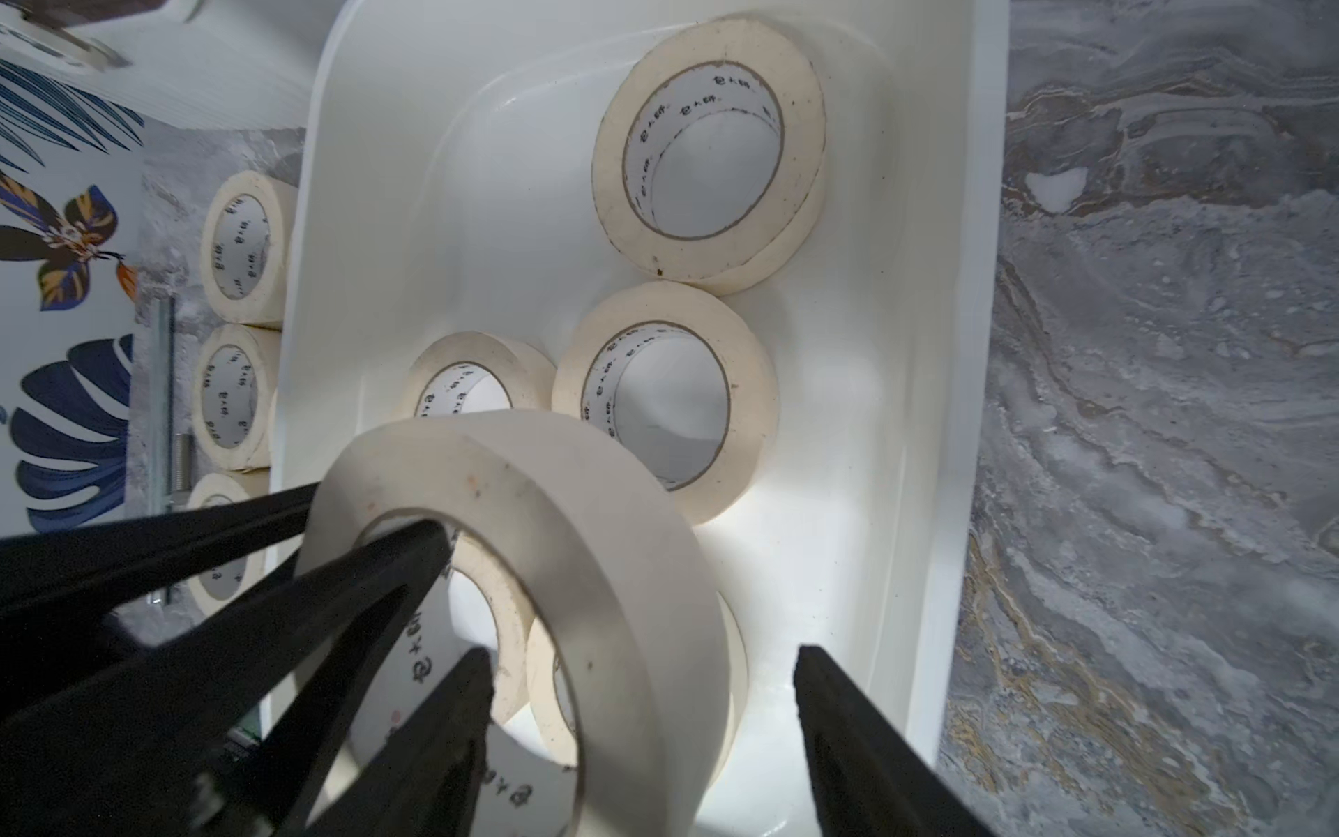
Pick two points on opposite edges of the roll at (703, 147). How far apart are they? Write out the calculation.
Physical size ≈ 12.0 cm
Opposite edges: (603, 118), (825, 183)
Size in the image = sqrt((825 - 603)^2 + (183 - 118)^2) = 231 px
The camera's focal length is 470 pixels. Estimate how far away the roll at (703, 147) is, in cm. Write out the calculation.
Depth = focal length * physical size / size in the image = 470 * 12.0 / 231 = 24.4 cm
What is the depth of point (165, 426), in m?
0.499
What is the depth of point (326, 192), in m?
0.277
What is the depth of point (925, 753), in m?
0.142
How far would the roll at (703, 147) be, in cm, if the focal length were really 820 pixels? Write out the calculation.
Depth = focal length * physical size / size in the image = 820 * 12.0 / 231 = 42.6 cm
